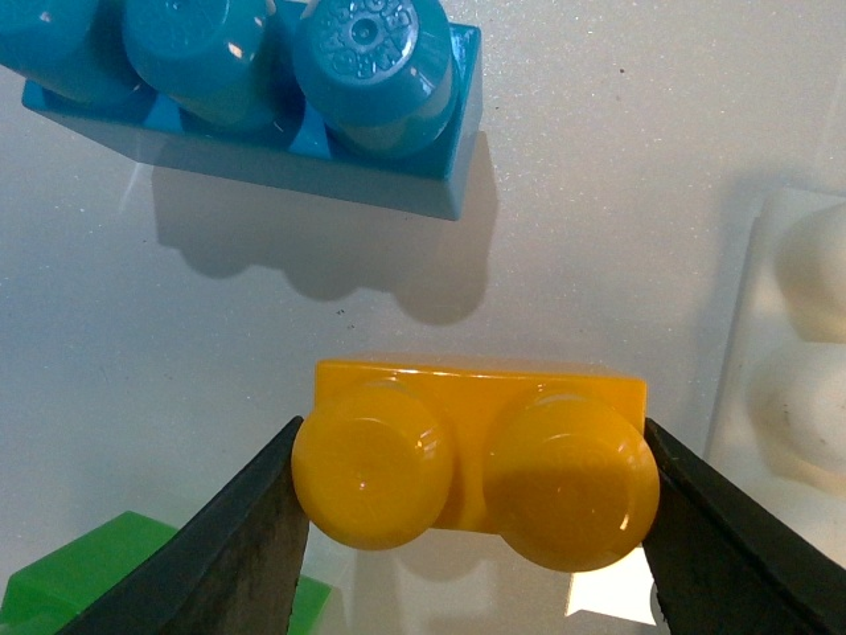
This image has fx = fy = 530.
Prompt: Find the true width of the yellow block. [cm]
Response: 2.9 cm

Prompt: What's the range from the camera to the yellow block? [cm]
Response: 9.5 cm

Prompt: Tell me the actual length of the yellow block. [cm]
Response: 5.7 cm

